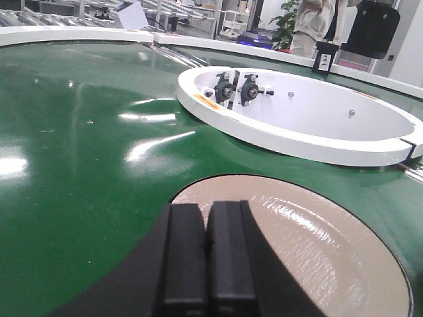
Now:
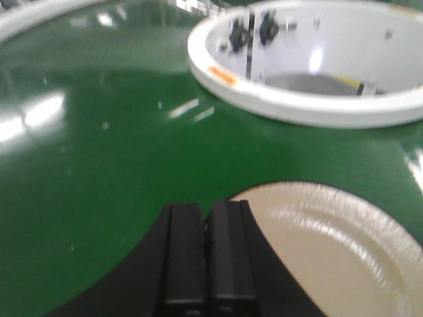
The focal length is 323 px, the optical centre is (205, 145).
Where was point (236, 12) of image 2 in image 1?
[223, 68]
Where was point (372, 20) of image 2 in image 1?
[338, 98]
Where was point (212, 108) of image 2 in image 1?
[193, 128]
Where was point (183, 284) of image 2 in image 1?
on the gripper
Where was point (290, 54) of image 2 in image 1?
[265, 116]
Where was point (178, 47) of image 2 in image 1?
[167, 84]
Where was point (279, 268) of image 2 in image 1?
on the gripper
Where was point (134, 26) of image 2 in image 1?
[129, 63]
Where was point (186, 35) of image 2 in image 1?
[176, 78]
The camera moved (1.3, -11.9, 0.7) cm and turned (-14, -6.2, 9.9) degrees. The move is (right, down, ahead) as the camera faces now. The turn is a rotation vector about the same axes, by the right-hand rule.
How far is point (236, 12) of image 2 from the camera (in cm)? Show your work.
In image 1: (223, 68)
Lens distortion: small
Without the rotation = (223, 68) rotated by (14, 6.2, -9.9) degrees = (240, -29)
Parallax in y = -29 - 12 = -41 px
Pixels from centre = -29 - 145 = -174 px
Depth = (focal length * move down - pixels from centre * move ahead) / parallax = (323 * (-11.9) - (-174) * 0.7) / (-41) = (-3843.7 - (-121.8)) / (-41) = -3721.9 / (-41) = 90.8 cm
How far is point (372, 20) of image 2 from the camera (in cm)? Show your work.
In image 1: (338, 98)
Lens distortion: small
Without the rotation = (338, 98) rotated by (14, 6.2, -9.9) degrees = (375, -22)
Parallax in y = -22 - 20 = -42 px
Pixels from centre = -22 - 145 = -167 px
Depth = (focal length * move down - pixels from centre * move ahead) / parallax = (323 * (-11.9) - (-167) * 0.7) / (-42) = (-3843.7 - (-116.9)) / (-42) = -3726.8 / (-42) = 88.7 cm
